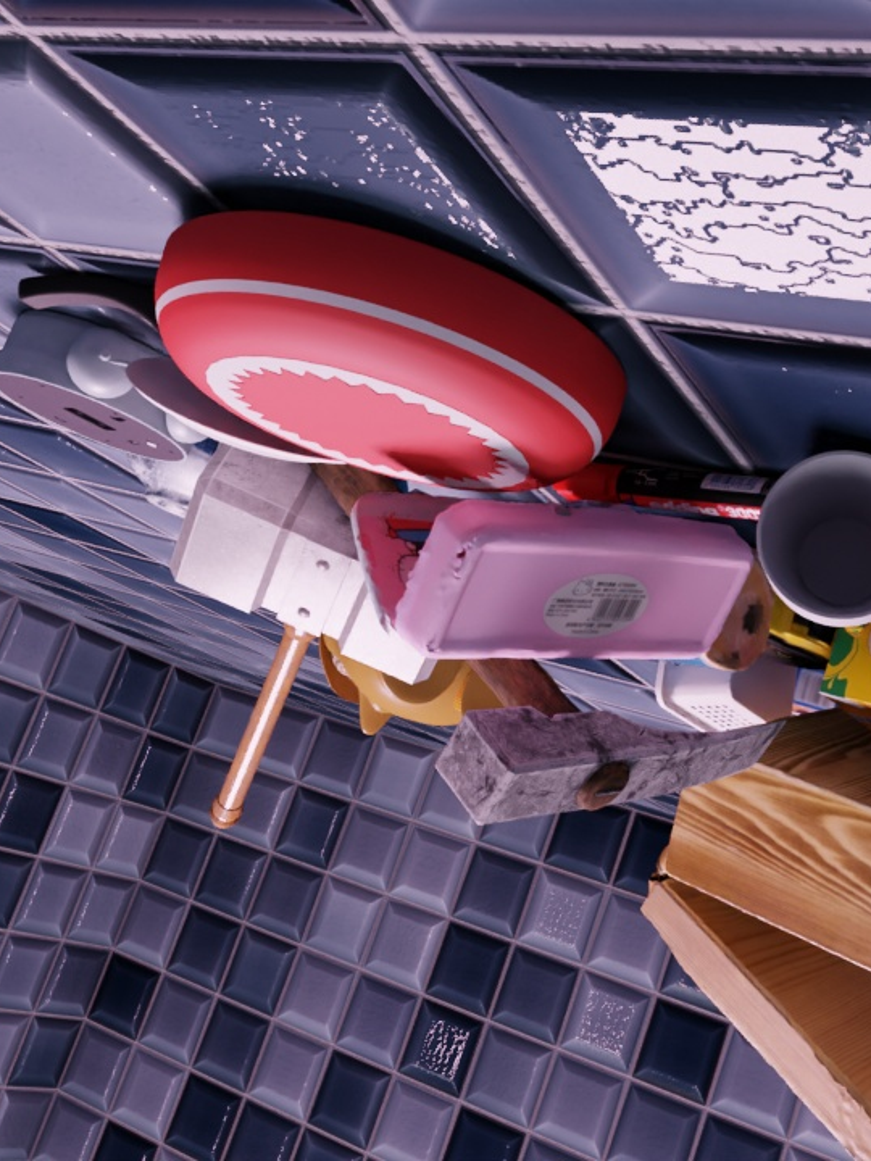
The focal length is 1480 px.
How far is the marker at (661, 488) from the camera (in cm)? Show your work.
Opposite edges: (558, 482), (761, 504)
Physical size across the line of sight ≈ 10.2 cm
Size in pixels = √((761 − 558)² + (504 − 482)²) = 204 px
Distance = focal length × physical size / size in pixels = 1480 × 10.2 / 204 = 74.0 cm
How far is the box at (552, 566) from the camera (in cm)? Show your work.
Opposite edges: (357, 551), (750, 574)
Physical size across the line of sight ≈ 19.4 cm
Size in pixels = √((750 − 357)² + (574 − 551)²) = 394 px
Distance = focal length × physical size / size in pixels = 1480 × 19.4 / 394 = 72.9 cm
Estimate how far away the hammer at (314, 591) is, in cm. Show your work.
Opposite edges: (227, 443), (227, 829)
Physical size across the line of sight ≈ 24.5 cm
Size in pixels = 829 − 443 = 386 px
Distance = focal length × physical size / size in pixels = 1480 × 24.5 / 386 = 93.9 cm
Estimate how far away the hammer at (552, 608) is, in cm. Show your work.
Opposite edges: (371, 602), (772, 602)
Physical size across the line of sight ≈ 21.6 cm
Size in pixels = 772 − 371 = 401 px
Distance = focal length × physical size / size in pixels = 1480 × 21.6 / 401 = 79.7 cm
